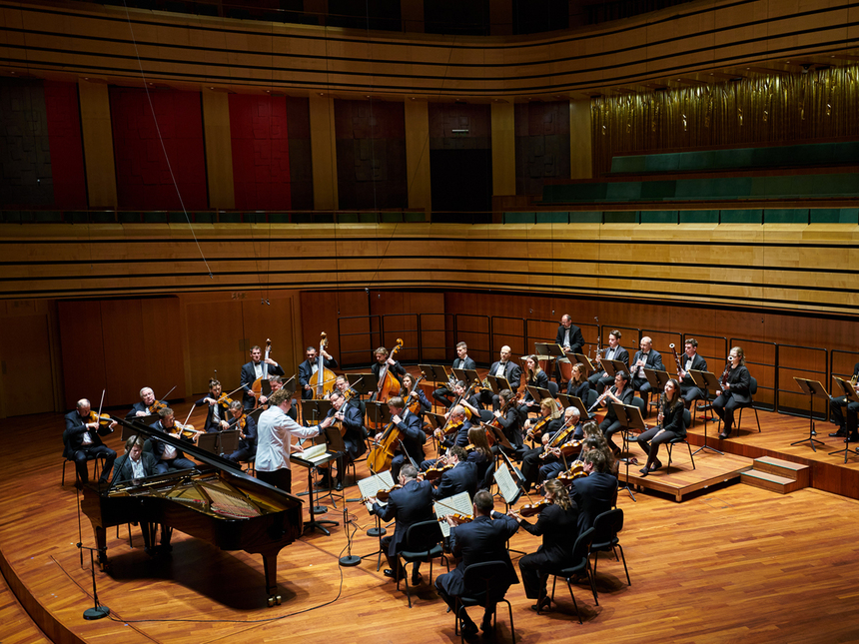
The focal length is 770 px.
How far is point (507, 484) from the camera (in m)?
7.070
